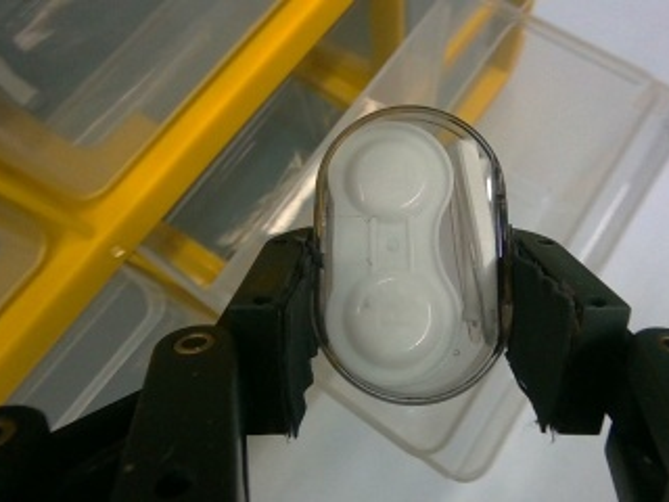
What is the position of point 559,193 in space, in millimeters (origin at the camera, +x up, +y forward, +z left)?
(41, 314, -161)

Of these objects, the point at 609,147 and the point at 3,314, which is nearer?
the point at 3,314

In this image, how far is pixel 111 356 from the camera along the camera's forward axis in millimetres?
120

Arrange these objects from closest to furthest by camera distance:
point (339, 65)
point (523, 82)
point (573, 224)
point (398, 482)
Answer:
point (339, 65), point (398, 482), point (573, 224), point (523, 82)

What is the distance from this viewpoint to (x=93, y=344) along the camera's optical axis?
0.381 feet

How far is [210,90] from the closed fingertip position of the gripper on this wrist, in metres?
0.068

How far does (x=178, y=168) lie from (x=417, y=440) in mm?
233

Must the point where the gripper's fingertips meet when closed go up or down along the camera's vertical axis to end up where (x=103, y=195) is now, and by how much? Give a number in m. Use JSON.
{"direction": "up", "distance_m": 0.020}

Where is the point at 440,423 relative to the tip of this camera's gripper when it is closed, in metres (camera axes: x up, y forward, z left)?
(-0.100, 0.167, -0.049)

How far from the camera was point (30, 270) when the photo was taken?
0.344ft

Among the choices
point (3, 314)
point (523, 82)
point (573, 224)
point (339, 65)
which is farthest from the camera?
point (523, 82)

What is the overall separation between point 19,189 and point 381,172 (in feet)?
0.229

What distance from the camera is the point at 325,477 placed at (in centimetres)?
27.9

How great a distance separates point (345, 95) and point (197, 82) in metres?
0.117

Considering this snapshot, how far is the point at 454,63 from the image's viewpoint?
0.226m

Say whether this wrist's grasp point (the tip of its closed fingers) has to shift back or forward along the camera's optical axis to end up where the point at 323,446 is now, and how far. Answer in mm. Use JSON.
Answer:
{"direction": "forward", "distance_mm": 172}

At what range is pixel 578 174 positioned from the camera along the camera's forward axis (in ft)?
1.038

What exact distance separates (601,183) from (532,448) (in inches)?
7.45

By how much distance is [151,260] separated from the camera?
122 mm

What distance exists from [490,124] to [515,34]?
6.4cm

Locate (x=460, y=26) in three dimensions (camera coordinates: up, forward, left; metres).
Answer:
(0.111, 0.220, -0.063)

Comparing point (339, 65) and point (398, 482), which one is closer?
point (339, 65)

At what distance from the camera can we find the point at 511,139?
1.086 ft

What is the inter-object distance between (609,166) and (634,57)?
101 mm

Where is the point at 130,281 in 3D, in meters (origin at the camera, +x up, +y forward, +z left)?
(-0.008, 0.118, 0.051)

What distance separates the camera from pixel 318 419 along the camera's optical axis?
0.951ft
